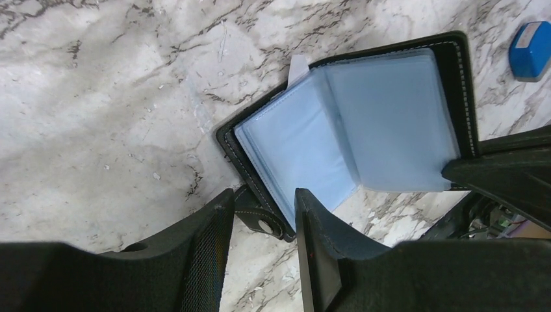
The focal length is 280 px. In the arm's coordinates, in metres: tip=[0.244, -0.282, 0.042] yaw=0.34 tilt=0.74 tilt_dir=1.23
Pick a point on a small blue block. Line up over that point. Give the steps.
Small blue block: at (531, 47)
Going straight down, the gripper lands at: (245, 179)
Offset right in the image ≈ 0.302 m
Offset up in the image ≈ 0.082 m
Image right, in the arm's axes = (cos(yaw), sin(yaw)) = (cos(0.34), sin(0.34)) = (0.943, 0.333)
Image up, in the arm's axes = (-sin(yaw), cos(yaw)) = (-0.333, 0.943)
Move = offset right * image right + offset up * image up = 0.302 * (0.943, 0.333) + 0.082 * (-0.333, 0.943) = (0.257, 0.178) m
Goal = tip + move = (0.244, -0.282) + (0.257, 0.178) = (0.501, -0.104) m
Length of the move = sqrt(0.257^2 + 0.178^2) = 0.313 m
Lined up already (within 0.02 m)? 0.313 >= 0.02, so no
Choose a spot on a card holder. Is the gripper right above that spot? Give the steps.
Card holder: at (446, 45)
Going straight down, the gripper lands at: (245, 179)
Offset right in the image ≈ 0.069 m
Offset up in the image ≈ 0.073 m
Image right, in the arm's axes = (cos(yaw), sin(yaw)) = (cos(0.34), sin(0.34)) = (0.943, 0.333)
Image up, in the arm's axes = (-sin(yaw), cos(yaw)) = (-0.333, 0.943)
Move = offset right * image right + offset up * image up = 0.069 * (0.943, 0.333) + 0.073 * (-0.333, 0.943) = (0.041, 0.092) m
Goal = tip + move = (0.244, -0.282) + (0.041, 0.092) = (0.285, -0.190) m
Length of the move = sqrt(0.041^2 + 0.092^2) = 0.101 m
Lined up (within 0.02 m)? 0.101 >= 0.02, so no
